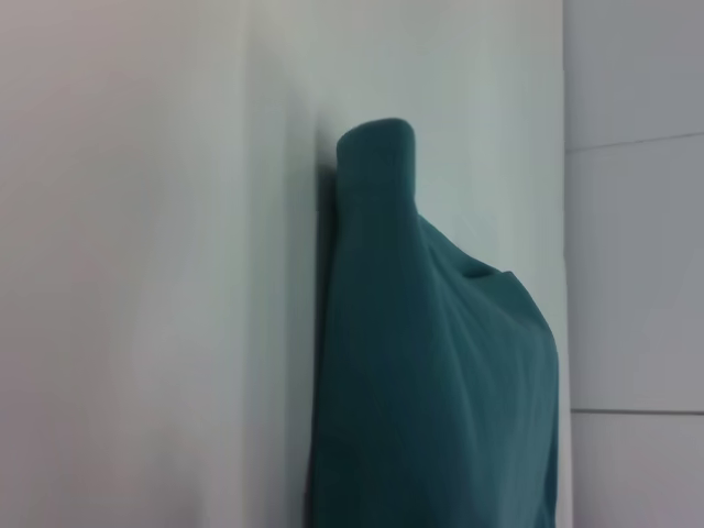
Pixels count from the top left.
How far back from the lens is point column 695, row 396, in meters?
Approximately 0.815 meters.
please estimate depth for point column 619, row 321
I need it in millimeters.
That's 880 millimeters.
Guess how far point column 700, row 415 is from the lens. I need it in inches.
Point column 700, row 415 sits about 31.8 inches away.
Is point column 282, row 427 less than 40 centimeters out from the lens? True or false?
true
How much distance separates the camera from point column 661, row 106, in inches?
Close to 37.7 inches.
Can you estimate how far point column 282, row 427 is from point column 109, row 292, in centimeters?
The distance is about 8.2 centimeters.
